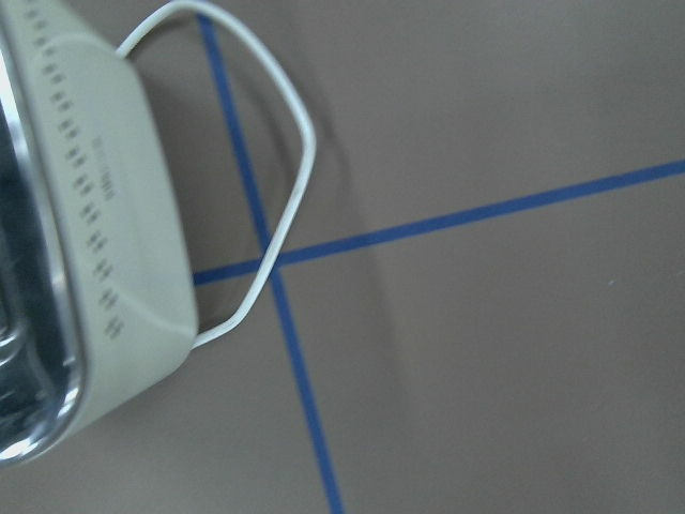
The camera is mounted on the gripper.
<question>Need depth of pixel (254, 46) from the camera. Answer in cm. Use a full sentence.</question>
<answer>The depth of pixel (254, 46) is 36.6 cm.</answer>
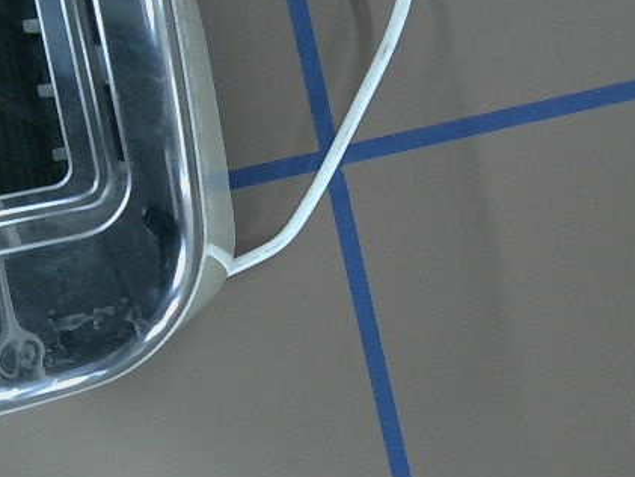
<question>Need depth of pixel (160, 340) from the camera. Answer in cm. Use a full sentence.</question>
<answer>The depth of pixel (160, 340) is 19.1 cm.</answer>
